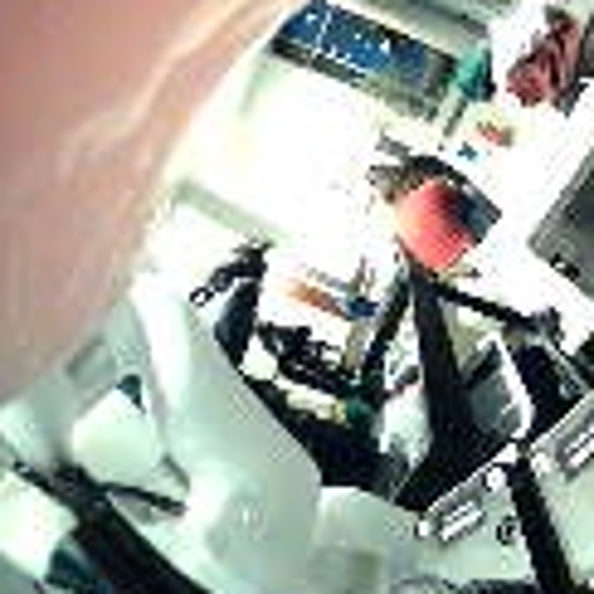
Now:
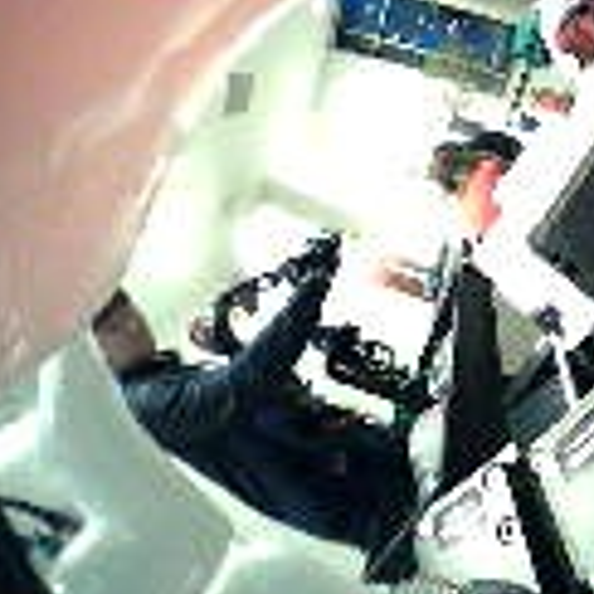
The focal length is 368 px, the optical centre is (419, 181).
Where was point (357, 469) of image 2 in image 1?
[328, 466]
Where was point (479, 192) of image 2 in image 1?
[414, 207]
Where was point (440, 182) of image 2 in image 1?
[379, 197]
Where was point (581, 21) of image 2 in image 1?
[528, 68]
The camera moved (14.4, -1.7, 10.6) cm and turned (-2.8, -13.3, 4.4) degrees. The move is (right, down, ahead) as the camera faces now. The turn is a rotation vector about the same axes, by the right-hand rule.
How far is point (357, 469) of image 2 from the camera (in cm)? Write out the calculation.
Match in image 1: (328, 466)
Lens distortion: too large to triangulate
Depth ≈ 70.6 cm
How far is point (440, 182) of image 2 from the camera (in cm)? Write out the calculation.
Match in image 1: (379, 197)
Lens distortion: small
With the camera's turn undone = (379, 197) rotated by (2.8, 13.3, -4.4) degrees = (465, 179)
Shift in x = 465 - 440 = 25 px
Pixels from centre = 465 - 419 = 46 px
Depth = (focal length * move right - pixels from centre * move ahead) / shift = (368 * 14.4 - 46 * 10.6) / 25 = (5299.2 - 487.6) / 25 = 4811.6 / 25 = 192.5 cm
